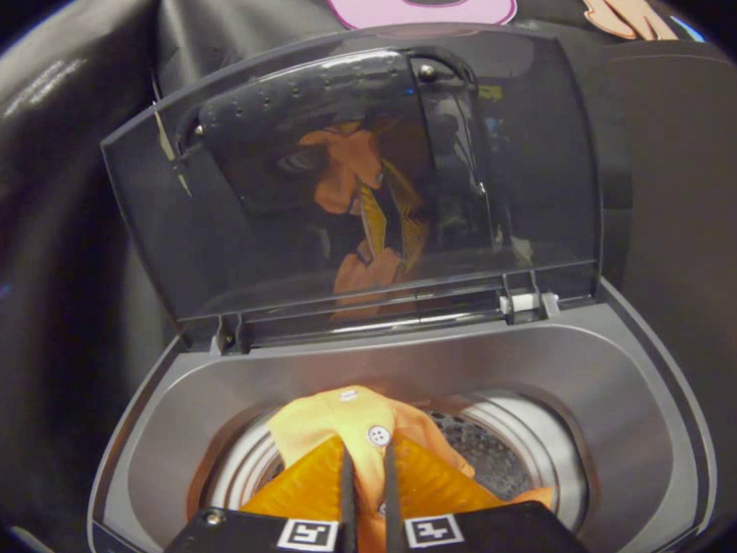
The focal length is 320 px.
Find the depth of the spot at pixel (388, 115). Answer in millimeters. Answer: 171 millimetres
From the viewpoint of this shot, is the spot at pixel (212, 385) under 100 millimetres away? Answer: No
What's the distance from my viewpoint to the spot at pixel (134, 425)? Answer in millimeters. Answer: 164 millimetres
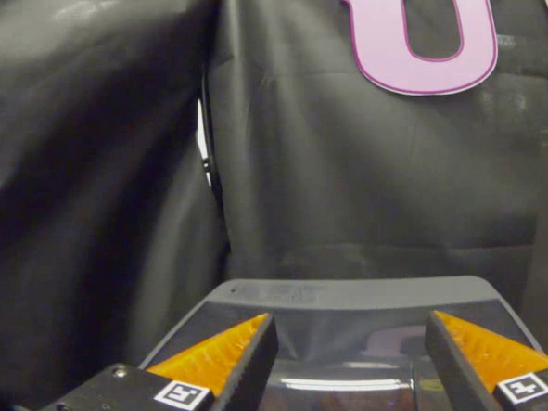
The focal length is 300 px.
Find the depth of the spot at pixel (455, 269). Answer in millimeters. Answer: 450 millimetres
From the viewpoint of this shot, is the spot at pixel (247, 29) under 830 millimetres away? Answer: Yes
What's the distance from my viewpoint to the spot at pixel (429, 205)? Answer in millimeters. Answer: 442 millimetres
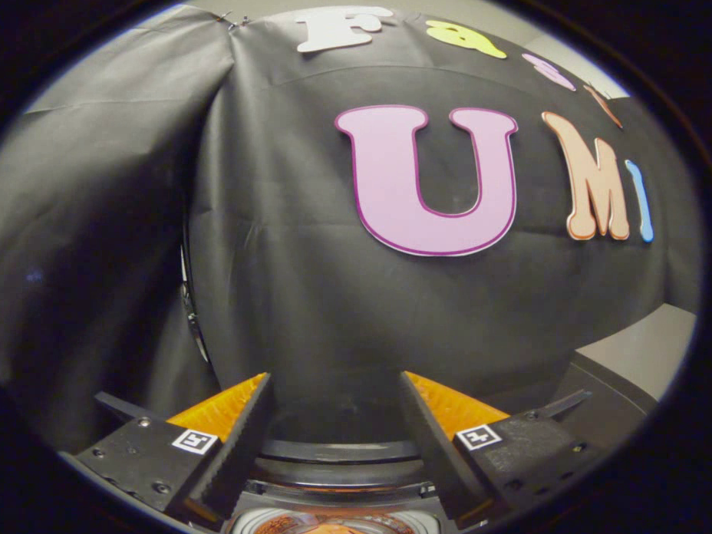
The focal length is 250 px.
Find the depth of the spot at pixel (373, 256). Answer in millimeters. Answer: 350 millimetres
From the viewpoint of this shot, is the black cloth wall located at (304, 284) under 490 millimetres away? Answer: Yes
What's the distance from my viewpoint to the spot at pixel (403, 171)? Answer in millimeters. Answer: 334 millimetres
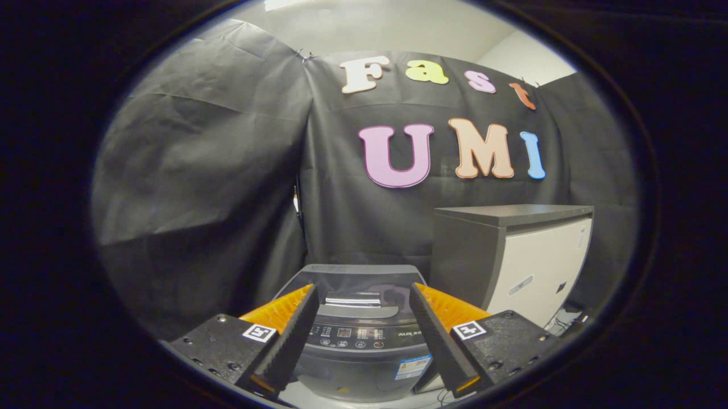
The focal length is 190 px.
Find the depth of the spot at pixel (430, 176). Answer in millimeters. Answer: 668 millimetres
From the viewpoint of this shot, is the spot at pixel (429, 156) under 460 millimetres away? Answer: No
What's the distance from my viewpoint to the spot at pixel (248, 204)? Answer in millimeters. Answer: 425 millimetres
